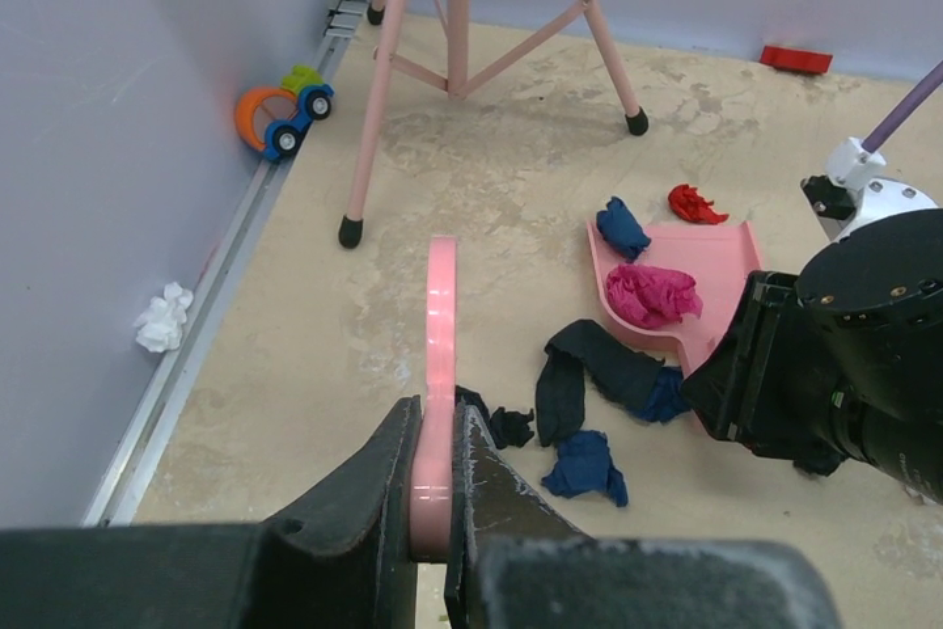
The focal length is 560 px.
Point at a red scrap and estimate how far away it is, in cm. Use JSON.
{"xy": [694, 205], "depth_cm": 50.7}
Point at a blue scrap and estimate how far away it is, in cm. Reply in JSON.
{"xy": [584, 465], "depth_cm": 37.9}
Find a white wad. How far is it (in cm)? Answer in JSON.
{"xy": [164, 317], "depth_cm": 45.3}
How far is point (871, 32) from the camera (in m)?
0.613
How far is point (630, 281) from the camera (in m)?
0.450
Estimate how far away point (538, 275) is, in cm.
48.1
